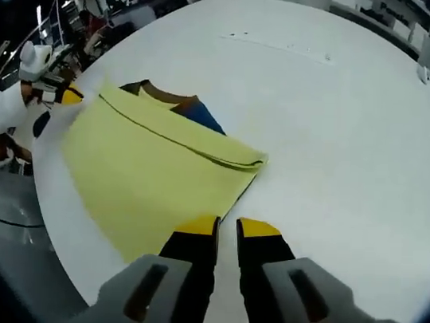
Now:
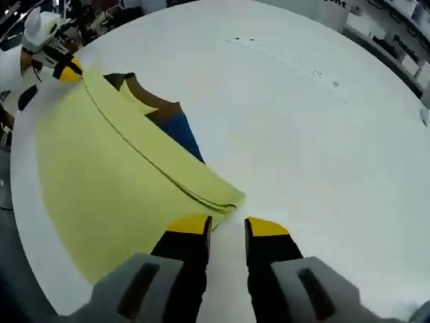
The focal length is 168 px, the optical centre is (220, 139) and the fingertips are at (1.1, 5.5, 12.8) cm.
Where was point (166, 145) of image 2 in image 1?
[192, 130]
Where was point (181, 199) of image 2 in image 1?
[212, 169]
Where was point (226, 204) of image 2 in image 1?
[253, 162]
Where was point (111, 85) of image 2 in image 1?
[129, 93]
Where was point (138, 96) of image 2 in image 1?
[157, 97]
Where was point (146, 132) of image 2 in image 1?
[174, 122]
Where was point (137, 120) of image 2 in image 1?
[163, 115]
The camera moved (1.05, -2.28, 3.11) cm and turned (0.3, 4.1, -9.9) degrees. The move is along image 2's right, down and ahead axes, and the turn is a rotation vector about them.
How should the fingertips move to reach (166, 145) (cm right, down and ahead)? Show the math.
Match in image 1: (192, 130)
Lens distortion: small
With the camera's turn undone = (192, 130) rotated by (-0.3, -4.1, 9.9) degrees = (181, 125)
Parallax in y = 125 - 145 = -20 px
Pixels from centre = 125 - 139 = -14 px
Depth = (focal length * move down - pixels from centre * move ahead) / parallax = (168 * (-2.28) - (-14) * 3.11) / (-20) = (-383.04 - (-43.54)) / (-20) = -339.5 / (-20) = 17.0 cm
Right of the camera ≈ -5.8 cm
Down from the camera ≈ 0.6 cm
Offset = (right, down, depth) - fingertips = (-5.8, 0.6, 17.0) - (1.1, 5.5, 12.8) = (-6.9, -4.9, 4.2) cm
Would closing now pinch that exact spot? no
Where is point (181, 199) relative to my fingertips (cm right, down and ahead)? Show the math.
Match in image 1: (212, 169)
Lens distortion: too large to triangulate
Estimated depth ≈ 13.9 cm
Right of the camera ≈ -3.5 cm
Down from the camera ≈ 5.3 cm
Offset = (right, down, depth) - fingertips = (-3.5, 5.3, 13.9) - (1.1, 5.5, 12.8) = (-4.6, -0.2, 1.1) cm
Would closing now pinch that exact spot? maybe
